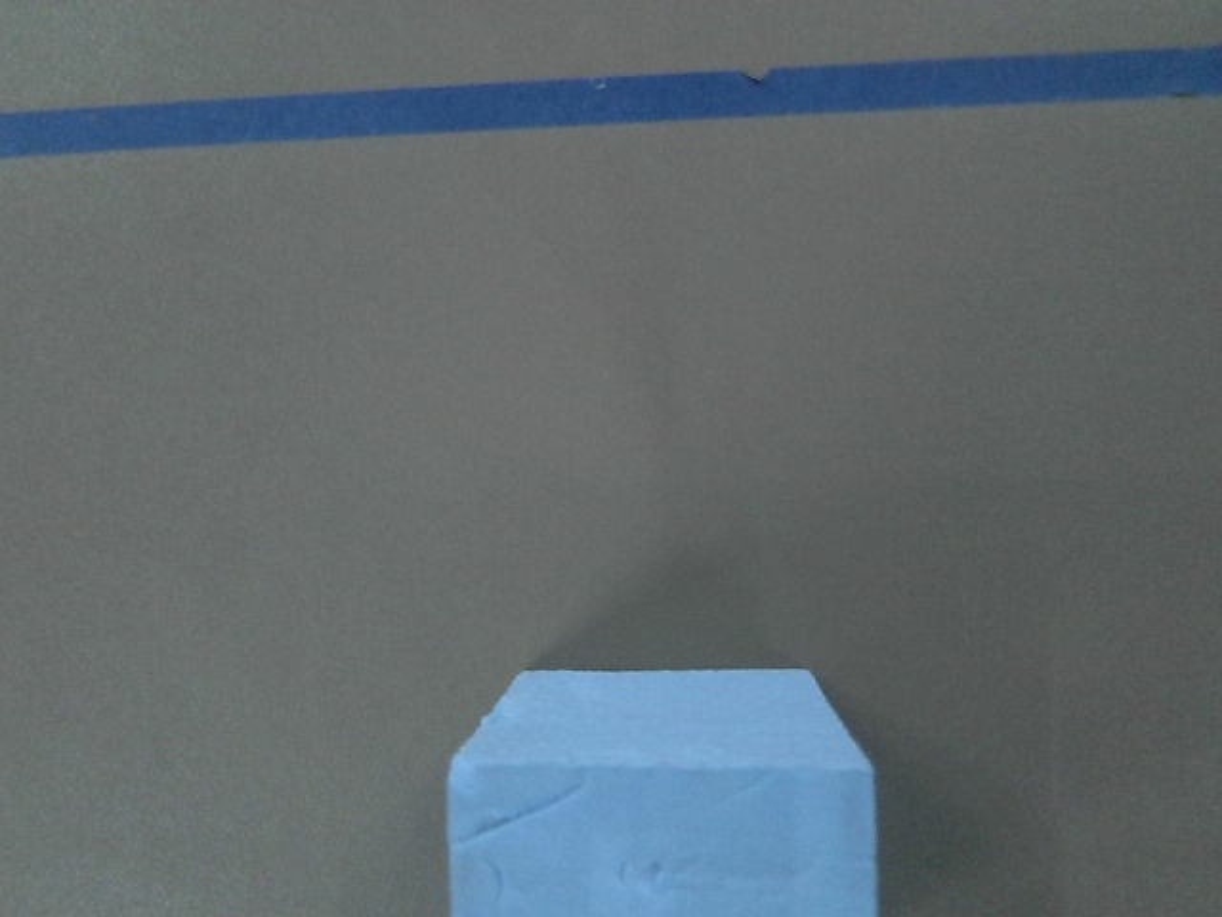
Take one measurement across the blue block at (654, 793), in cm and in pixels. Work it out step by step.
Actual size: about 5.7 cm
Endpoints: (449, 793), (873, 793)
Size in the image = 873 - 449 = 424 px
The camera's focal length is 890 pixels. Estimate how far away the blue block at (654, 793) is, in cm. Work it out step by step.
Distance from the camera = focal length * actual size / size in the image = 890 * 5.7 / 424 = 12.0 cm
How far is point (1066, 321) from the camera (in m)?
0.178
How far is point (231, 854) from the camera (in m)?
0.191
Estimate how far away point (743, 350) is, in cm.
18.2
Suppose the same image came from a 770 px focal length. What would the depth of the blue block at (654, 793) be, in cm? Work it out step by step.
Distance from the camera = focal length * actual size / size in the image = 770 * 5.7 / 424 = 10.4 cm
